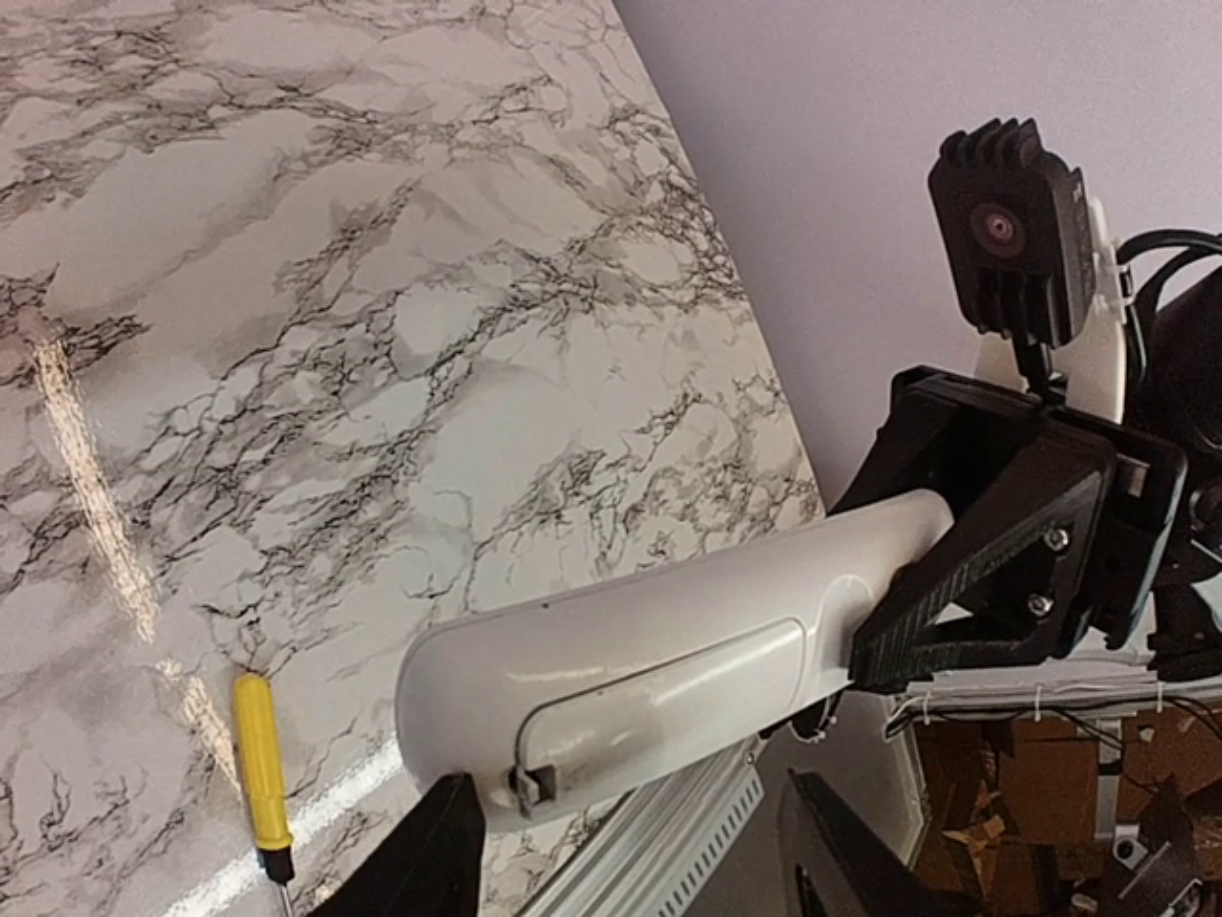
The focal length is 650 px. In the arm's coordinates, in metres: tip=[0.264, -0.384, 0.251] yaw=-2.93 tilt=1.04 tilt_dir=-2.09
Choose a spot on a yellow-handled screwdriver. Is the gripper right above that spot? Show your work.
Yellow-handled screwdriver: at (252, 692)
Spot straight below the gripper: (586, 798)
Offset right in the image ≈ 0.002 m
Offset up in the image ≈ 0.002 m
Image right, in the arm's axes = (cos(yaw), sin(yaw)) = (cos(-2.93), sin(-2.93)) = (-0.978, -0.210)
Image up, in the arm's axes = (-sin(yaw), cos(yaw)) = (0.210, -0.978)
Move = offset right × image right + offset up × image up = 0.002 × (-0.978, -0.210) + 0.002 × (0.210, -0.978) = (-0.002, -0.002) m
New position = tip + move = (0.264, -0.384) + (-0.002, -0.002) = (0.262, -0.386) m
Distance to move = √((-0.002)² + (-0.002)²) = 0.003 m
Lined up (within 0.02 m)? 0.003 < 0.02, so yes
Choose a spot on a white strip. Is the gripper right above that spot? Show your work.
White strip: at (358, 782)
Spot straight below the gripper: (586, 798)
Offset right in the image ≈ 0.061 m (as if seen from straight overhead; perspective puts the point's pixel left of the landing spot)
Offset up in the image ≈ -0.045 m (as if seen from straight overhead; perspective puts the point's pixel above the landing spot)
Image right, in the arm's axes = (cos(yaw), sin(yaw)) = (cos(-2.93), sin(-2.93)) = (-0.978, -0.210)
Image up, in the arm's axes = (-sin(yaw), cos(yaw)) = (0.210, -0.978)
Move = offset right × image right + offset up × image up = 0.061 × (-0.978, -0.210) + (-0.045) × (0.210, -0.978) = (-0.069, 0.031) m
New position = tip + move = (0.264, -0.384) + (-0.069, 0.031) = (0.195, -0.353) m
Distance to move = √((-0.069)² + 0.031²) = 0.076 m
Lined up (within 0.02 m)? 0.076 ≥ 0.02, so no
